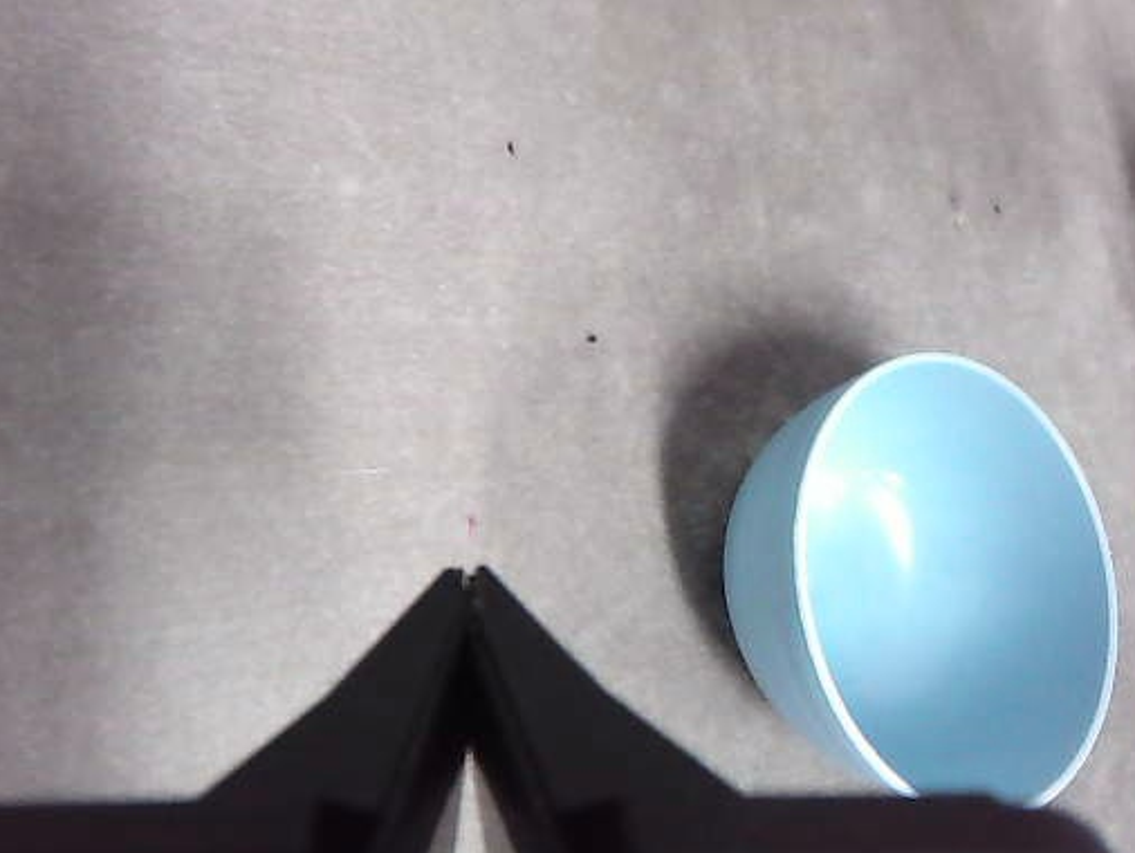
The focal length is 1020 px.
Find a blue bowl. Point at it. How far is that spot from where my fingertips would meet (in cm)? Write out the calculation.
Where the fingertips would meet: pixel (473, 639), depth: about 12.3 cm
Blue bowl: pixel (920, 571), depth: about 32.1 cm
Ahead = object depth - fingertip depth = 32.1 - 12.3 = 19.8 cm
Right of the fingertips: about 14.2 cm
Down from the fingertips: about 2.6 cm
Straight-line distance = sqrt(ahead^2 + right^2 + down^2) = sqrt(19.8^2 + 14.2^2 + 2.6^2) = 24.5 cm
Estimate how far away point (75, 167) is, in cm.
23.9
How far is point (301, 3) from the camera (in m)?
0.275
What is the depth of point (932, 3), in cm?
40.1
